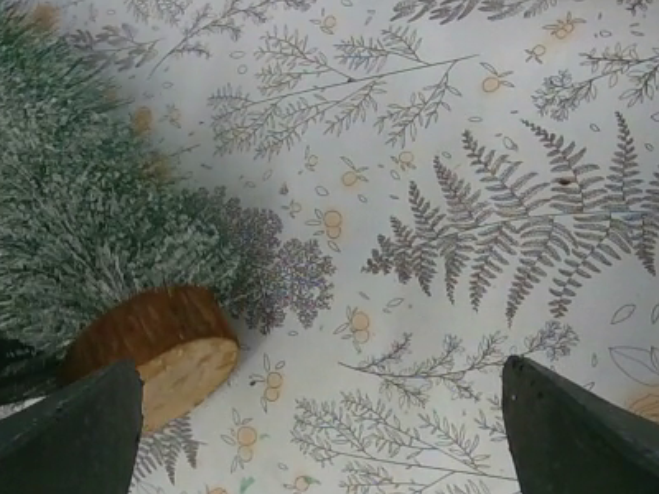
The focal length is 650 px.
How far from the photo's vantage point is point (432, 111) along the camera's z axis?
348 mm

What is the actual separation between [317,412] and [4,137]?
0.690 feet

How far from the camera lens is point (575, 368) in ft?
0.964

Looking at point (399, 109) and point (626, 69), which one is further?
point (399, 109)

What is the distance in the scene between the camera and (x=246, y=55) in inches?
16.10

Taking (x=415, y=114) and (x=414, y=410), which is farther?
(x=415, y=114)

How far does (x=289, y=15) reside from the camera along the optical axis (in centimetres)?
40.0

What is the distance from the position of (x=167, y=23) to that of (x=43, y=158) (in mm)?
170

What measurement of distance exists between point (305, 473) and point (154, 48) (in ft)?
0.970

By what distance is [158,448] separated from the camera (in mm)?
387

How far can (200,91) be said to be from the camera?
42.0 centimetres

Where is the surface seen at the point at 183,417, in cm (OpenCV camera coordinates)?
(-8.8, 10.3, 38.2)

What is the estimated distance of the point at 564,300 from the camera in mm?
301

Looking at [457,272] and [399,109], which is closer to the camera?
[457,272]

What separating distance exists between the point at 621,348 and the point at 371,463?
5.30 inches

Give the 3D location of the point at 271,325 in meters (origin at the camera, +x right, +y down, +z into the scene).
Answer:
(-0.033, 0.045, 0.368)

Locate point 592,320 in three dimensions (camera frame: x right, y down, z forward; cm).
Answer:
(12.1, 3.4, 29.4)

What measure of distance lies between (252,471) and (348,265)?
128mm

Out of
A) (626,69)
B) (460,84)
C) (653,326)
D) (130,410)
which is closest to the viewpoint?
(130,410)

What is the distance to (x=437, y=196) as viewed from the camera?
0.338 meters

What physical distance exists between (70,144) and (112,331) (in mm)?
97

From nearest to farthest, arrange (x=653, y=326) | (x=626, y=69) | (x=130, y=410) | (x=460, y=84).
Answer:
(x=130, y=410) < (x=653, y=326) < (x=626, y=69) < (x=460, y=84)

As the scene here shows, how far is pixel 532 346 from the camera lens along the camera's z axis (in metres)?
0.304
